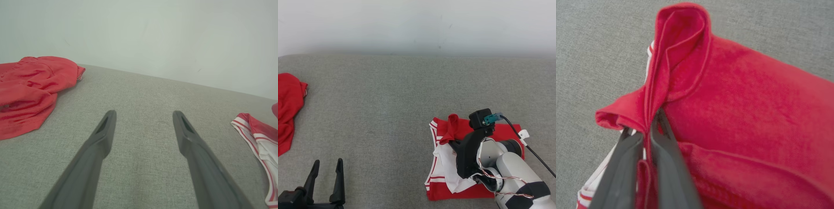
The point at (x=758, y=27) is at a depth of 17.7 centimeters.
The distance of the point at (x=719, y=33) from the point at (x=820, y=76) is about 8.4 centimeters.
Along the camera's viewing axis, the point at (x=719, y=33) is 17.8 centimeters out.
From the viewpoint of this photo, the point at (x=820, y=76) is 15.6 centimeters away.
